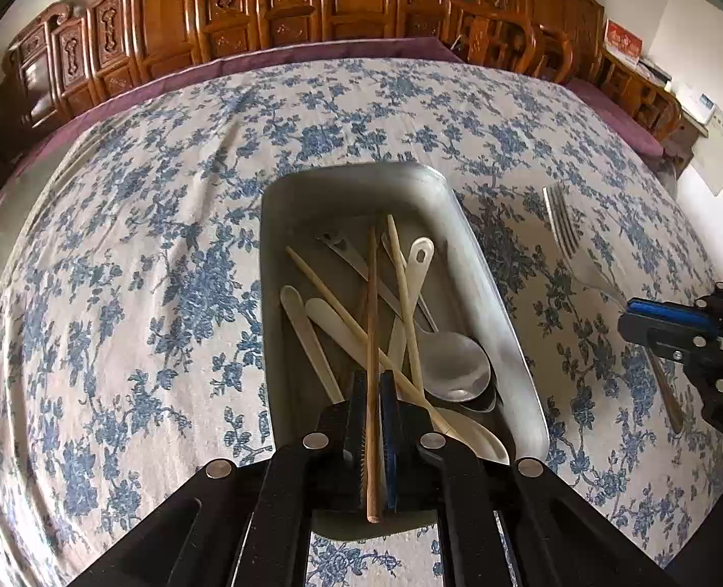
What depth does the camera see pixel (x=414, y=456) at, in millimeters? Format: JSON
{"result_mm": 76}
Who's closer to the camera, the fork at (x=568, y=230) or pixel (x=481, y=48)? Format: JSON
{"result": "fork at (x=568, y=230)"}
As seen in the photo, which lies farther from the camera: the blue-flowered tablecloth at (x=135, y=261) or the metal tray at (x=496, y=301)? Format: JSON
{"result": "blue-flowered tablecloth"}
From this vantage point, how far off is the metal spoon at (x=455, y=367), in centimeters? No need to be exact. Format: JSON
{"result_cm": 17}
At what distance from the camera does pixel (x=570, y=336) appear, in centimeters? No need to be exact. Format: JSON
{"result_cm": 20}
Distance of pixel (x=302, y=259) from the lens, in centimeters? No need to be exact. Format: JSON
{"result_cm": 22}
